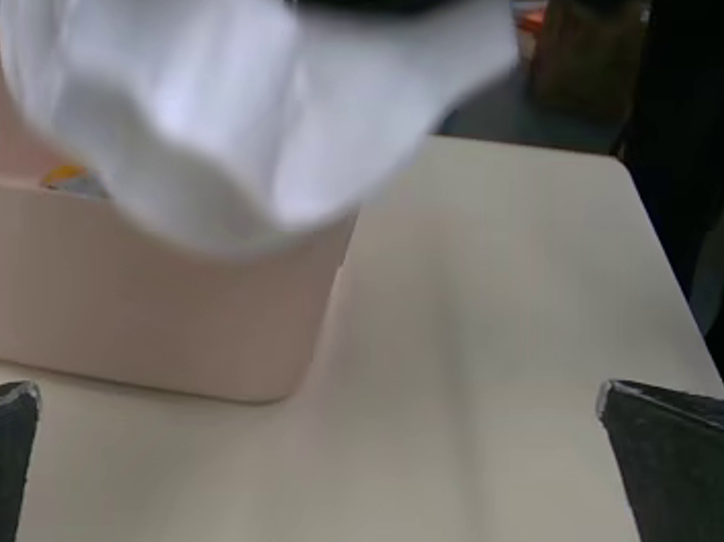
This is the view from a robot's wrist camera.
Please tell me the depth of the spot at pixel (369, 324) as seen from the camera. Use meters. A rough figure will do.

0.40

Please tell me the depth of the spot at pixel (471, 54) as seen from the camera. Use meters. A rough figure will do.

0.19

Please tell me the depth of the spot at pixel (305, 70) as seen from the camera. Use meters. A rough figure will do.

0.17

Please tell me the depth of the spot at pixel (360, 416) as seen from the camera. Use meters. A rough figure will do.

0.35

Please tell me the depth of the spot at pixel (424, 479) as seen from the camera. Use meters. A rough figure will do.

0.32

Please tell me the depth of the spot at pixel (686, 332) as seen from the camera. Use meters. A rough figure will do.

0.44

